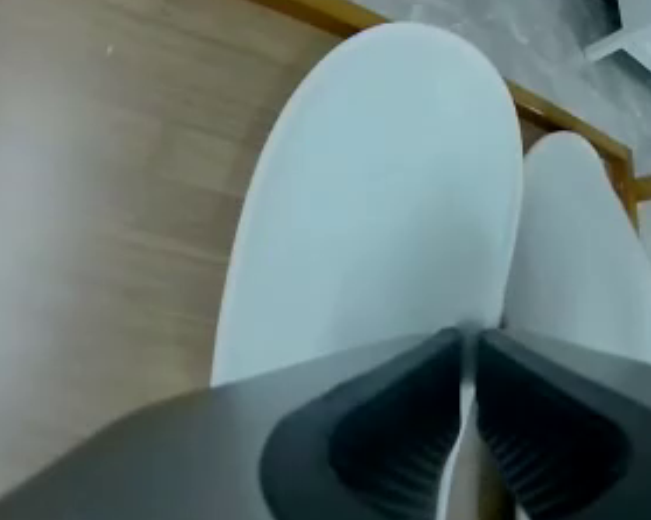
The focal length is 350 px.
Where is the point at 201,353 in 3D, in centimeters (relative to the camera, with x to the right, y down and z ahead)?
(-4.5, 3.4, 13.9)

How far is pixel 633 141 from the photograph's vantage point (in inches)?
42.05

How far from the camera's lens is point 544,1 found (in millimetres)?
924

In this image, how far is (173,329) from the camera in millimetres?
136

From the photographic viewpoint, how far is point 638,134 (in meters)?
1.076

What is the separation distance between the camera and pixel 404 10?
2.681 ft

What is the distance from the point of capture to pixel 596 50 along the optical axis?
3.028ft

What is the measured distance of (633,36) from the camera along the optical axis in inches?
29.89

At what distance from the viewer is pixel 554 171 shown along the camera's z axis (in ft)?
0.493

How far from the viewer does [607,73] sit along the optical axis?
3.342 feet
